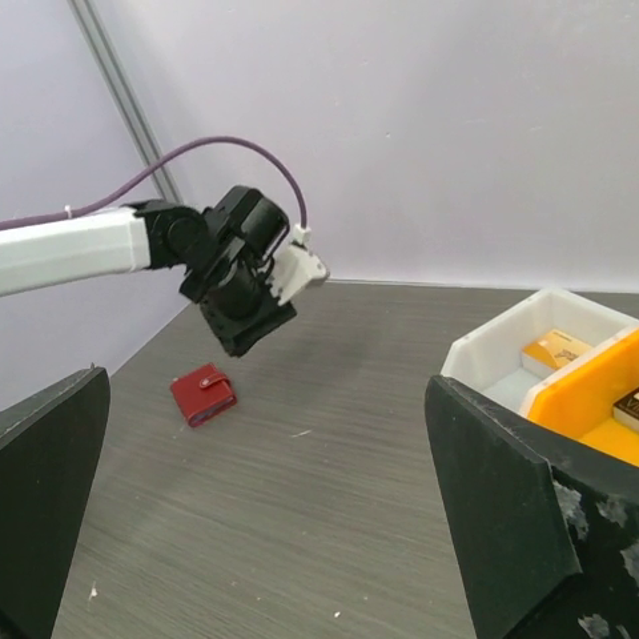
[request] Laying a cloth over one half of the frame, right or left, which half leaves the part of the white plastic bin located at (482, 362) covered?
[reply] right
[request] Say the small red wallet located at (200, 389) is blown rightward. Does it drift toward the middle or the edge of the image?
[reply] the middle
